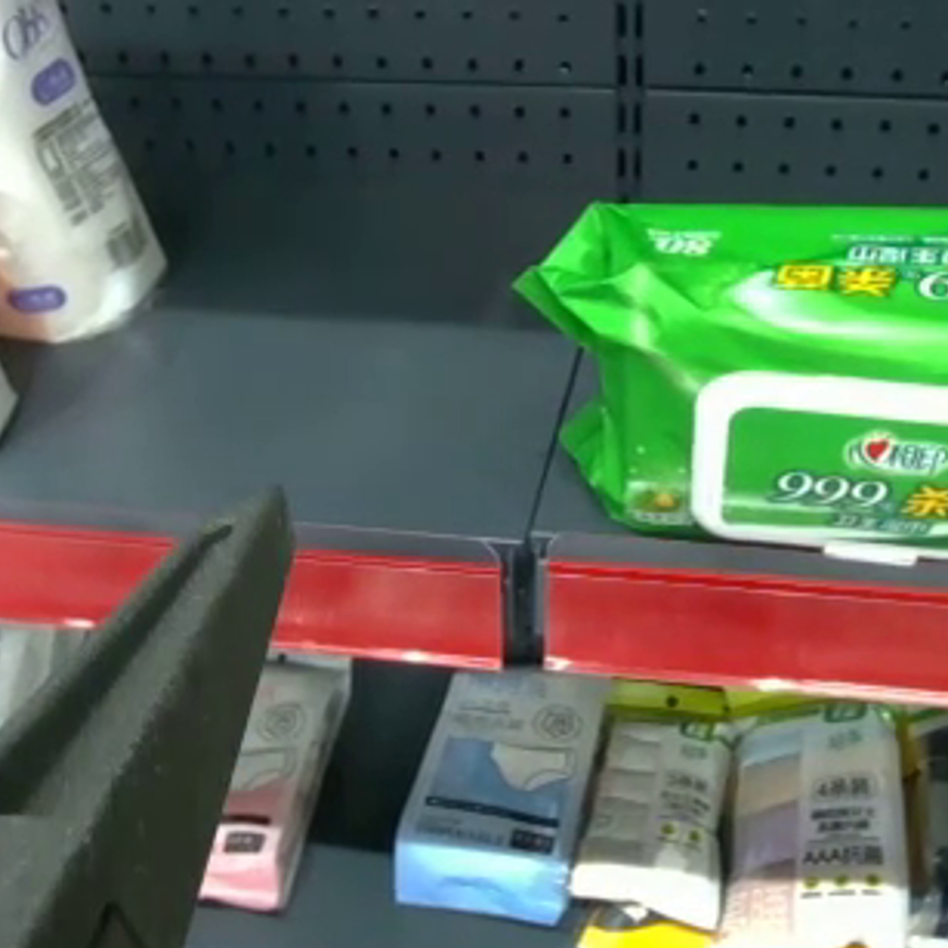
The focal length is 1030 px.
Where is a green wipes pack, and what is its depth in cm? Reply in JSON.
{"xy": [890, 369], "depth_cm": 26.6}
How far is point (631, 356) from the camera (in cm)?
28.3
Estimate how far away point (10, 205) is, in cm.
40.5
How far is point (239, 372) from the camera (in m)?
0.435
